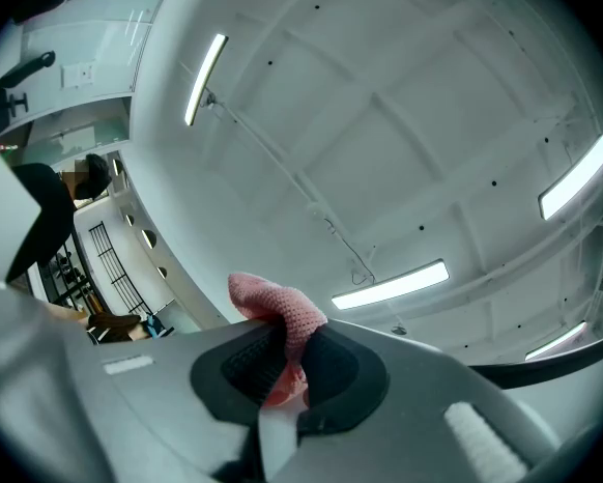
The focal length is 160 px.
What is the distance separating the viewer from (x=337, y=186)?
207.9 cm

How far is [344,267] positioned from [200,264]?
89.07 inches

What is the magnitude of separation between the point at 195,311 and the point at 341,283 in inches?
228.30

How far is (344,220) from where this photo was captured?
7.404 feet

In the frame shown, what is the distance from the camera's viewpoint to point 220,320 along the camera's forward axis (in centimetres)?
502.2

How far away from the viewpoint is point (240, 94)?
1.863 meters

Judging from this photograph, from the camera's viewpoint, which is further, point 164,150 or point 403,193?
point 164,150

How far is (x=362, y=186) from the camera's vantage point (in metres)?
1.923

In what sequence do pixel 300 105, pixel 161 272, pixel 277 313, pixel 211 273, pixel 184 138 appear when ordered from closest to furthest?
pixel 277 313, pixel 300 105, pixel 211 273, pixel 184 138, pixel 161 272

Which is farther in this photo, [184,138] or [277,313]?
[184,138]

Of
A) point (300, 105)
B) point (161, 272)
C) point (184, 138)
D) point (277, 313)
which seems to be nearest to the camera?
point (277, 313)

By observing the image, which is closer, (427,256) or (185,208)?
(427,256)

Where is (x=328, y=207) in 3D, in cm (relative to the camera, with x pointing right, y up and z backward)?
(40.7, 49.6, -227.2)

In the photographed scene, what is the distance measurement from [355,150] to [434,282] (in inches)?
65.92

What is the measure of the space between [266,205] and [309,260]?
49.47 inches

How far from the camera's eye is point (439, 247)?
5.488 ft

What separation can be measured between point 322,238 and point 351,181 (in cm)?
97.3

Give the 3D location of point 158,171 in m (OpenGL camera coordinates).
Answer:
(-2.649, 1.293, -2.113)

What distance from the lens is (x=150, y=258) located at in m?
5.042

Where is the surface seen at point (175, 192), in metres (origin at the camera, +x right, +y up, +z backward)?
(-2.254, 0.880, -2.270)

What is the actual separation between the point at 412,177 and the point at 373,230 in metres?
0.840

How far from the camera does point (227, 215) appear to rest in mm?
2797

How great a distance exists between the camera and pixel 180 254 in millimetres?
1942
